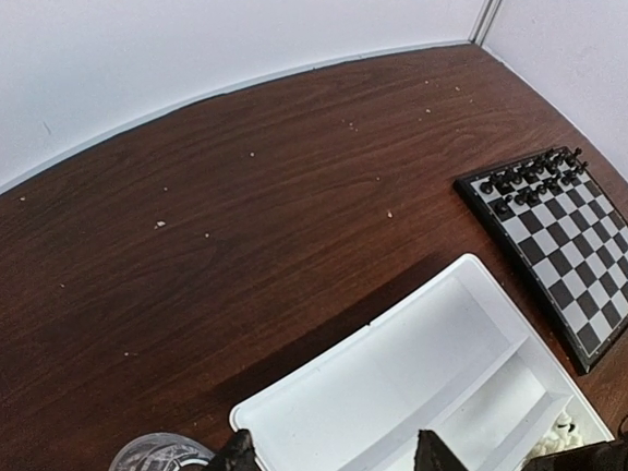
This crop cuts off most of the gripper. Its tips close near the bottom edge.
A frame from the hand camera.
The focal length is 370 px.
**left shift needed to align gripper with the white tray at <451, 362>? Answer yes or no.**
no

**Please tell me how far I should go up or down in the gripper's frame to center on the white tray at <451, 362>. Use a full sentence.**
The up/down move of the end effector in its own frame that lines it up with the white tray at <451, 362> is 0.141 meters down.

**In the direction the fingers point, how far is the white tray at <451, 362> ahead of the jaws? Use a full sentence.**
The forward distance from the fingertips along the gripper's pointing direction to the white tray at <451, 362> is 0.198 meters.

